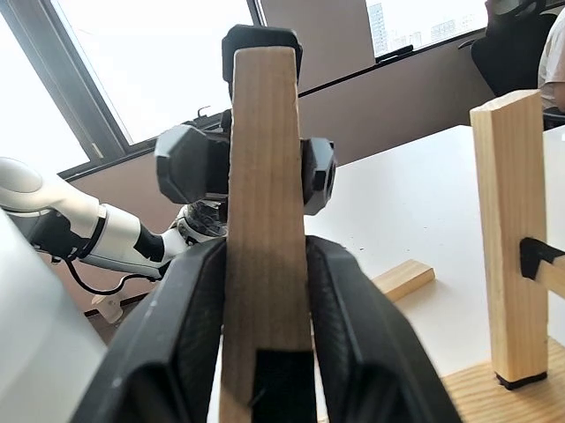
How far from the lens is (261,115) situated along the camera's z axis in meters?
0.114

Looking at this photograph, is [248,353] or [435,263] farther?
[435,263]

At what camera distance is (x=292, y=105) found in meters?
0.115

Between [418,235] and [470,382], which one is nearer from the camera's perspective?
[470,382]

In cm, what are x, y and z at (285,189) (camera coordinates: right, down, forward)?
(0.4, -1.4, 10.1)

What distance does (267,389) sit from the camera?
0.257ft

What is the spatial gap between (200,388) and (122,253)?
1.011ft

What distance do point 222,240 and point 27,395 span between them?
0.161 m

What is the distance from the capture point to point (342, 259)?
0.076 m

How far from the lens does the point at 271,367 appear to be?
81mm

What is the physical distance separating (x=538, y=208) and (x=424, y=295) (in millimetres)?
213

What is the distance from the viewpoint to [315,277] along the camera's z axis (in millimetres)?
83

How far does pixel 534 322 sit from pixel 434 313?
135 millimetres

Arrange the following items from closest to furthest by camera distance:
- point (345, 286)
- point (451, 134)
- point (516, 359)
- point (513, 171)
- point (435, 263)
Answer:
point (345, 286) < point (513, 171) < point (516, 359) < point (435, 263) < point (451, 134)

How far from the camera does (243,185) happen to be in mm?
103

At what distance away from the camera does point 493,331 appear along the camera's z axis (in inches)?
8.08

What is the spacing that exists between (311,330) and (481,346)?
28.2 centimetres

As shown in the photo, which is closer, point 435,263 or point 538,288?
point 538,288

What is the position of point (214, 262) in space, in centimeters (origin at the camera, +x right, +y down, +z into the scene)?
(-1.8, 1.0, 8.0)

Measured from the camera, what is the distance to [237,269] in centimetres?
9.1

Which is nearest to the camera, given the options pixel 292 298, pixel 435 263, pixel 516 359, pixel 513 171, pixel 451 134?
pixel 292 298

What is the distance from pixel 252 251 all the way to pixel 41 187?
11.78 inches

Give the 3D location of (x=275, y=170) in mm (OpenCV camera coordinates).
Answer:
(0, -22, 105)
